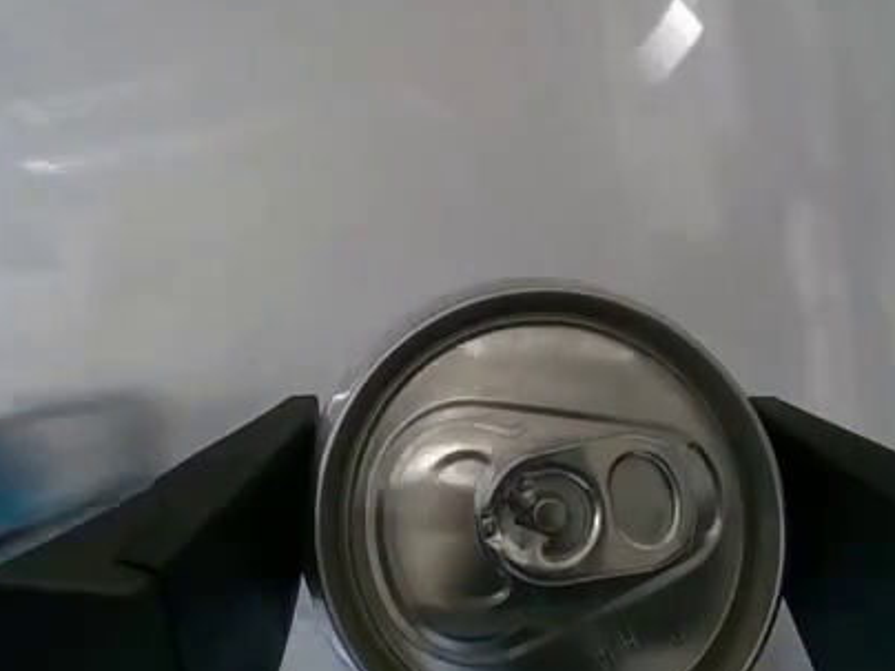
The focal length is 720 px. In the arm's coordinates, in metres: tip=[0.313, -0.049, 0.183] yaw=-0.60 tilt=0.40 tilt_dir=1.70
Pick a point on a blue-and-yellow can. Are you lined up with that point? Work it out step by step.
Blue-and-yellow can: pixel (546, 501)
Where the gripper would land: (545, 435)
Gap right in the image ≈ 0.005 m
Gap up in the image ≈ -0.002 m
Image right, in the arm's axes = (cos(yaw), sin(yaw)) = (cos(-0.60), sin(-0.60)) = (0.825, -0.565)
Image up, in the arm's axes = (-sin(yaw), cos(yaw)) = (0.565, 0.825)
Move = gap right * image right + gap up * image up = 0.005 * (0.825, -0.565) + (-0.002) * (0.565, 0.825) = (0.003, -0.004) m
New position = tip + move = (0.313, -0.049) + (0.003, -0.004) = (0.316, -0.053) m
Length of the move = sqrt(0.003^2 + (-0.004)^2) = 0.005 m
Lined up (within 0.02 m)? 0.005 < 0.02, so yes
